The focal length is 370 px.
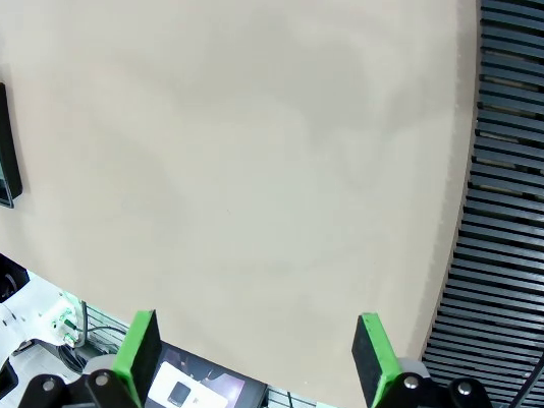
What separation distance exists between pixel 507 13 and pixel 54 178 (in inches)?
18.71

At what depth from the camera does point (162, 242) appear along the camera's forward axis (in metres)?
0.35

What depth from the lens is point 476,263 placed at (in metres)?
0.21

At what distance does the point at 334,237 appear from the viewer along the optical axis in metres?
0.27

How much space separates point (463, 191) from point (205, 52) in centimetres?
20.6

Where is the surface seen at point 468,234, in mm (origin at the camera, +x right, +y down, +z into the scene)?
(126, 18, 211)

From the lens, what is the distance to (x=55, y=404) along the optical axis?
7.5cm

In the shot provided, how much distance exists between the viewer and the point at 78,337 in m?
0.74

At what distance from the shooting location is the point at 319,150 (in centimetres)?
25.2

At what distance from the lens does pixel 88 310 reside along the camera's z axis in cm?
74.2

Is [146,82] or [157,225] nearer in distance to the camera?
[146,82]

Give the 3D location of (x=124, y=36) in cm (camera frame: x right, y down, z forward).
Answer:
(-12.7, -15.0, 28.0)

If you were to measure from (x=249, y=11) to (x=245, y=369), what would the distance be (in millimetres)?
353

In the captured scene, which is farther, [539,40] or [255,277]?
[255,277]

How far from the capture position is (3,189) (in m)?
0.46

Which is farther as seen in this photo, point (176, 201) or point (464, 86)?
point (176, 201)

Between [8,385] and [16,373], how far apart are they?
20.2 cm
